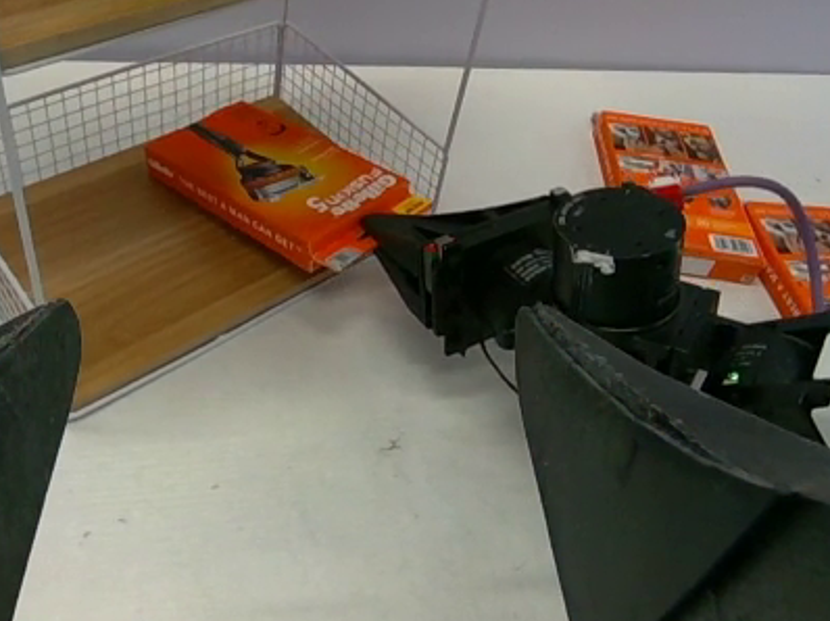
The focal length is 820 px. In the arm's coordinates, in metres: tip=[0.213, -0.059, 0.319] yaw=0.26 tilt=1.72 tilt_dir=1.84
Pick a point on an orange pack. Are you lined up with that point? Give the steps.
Orange pack: pixel (297, 192)
Where the gripper would land if lowered straight down: below the image
Offset right in the image ≈ 0.008 m
Offset up in the image ≈ 0.332 m
Image right, in the arm's axes = (cos(yaw), sin(yaw)) = (cos(0.26), sin(0.26)) = (0.966, 0.257)
Image up, in the arm's axes = (-sin(yaw), cos(yaw)) = (-0.257, 0.966)
Move = offset right × image right + offset up × image up = 0.008 × (0.966, 0.257) + 0.332 × (-0.257, 0.966) = (-0.078, 0.323) m
Target = tip + move = (0.213, -0.059) + (-0.078, 0.323) = (0.135, 0.264) m
Distance to move = √((-0.078)² + 0.323²) = 0.332 m
Lined up (within 0.02 m)? 0.332 ≥ 0.02, so no
